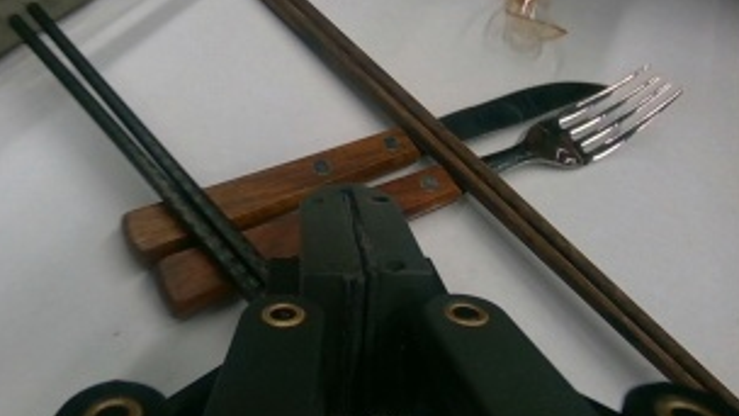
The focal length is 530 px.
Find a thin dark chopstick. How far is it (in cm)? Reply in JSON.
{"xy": [650, 339], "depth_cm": 14.3}
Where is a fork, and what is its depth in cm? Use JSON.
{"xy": [579, 137], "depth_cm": 20.0}
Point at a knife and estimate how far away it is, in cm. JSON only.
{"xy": [261, 195], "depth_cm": 15.5}
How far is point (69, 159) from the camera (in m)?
0.167
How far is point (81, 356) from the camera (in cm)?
13.3
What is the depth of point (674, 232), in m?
0.185
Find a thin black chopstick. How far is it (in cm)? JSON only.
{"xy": [232, 249], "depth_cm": 14.1}
